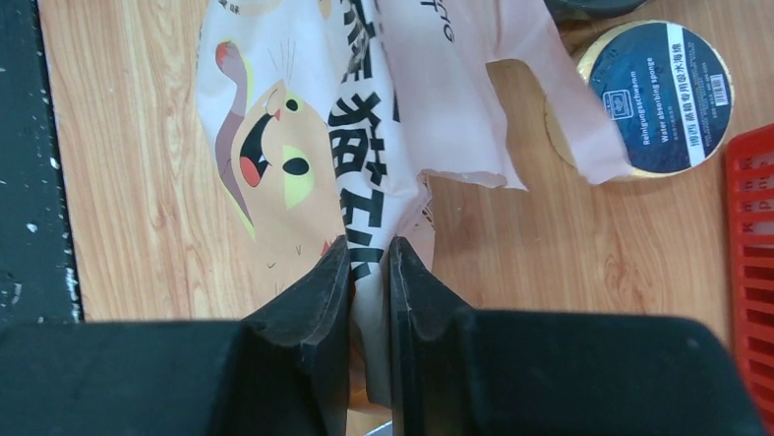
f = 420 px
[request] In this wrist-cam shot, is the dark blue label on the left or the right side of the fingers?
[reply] right
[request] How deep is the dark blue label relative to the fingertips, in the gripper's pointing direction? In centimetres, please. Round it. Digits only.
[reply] 14
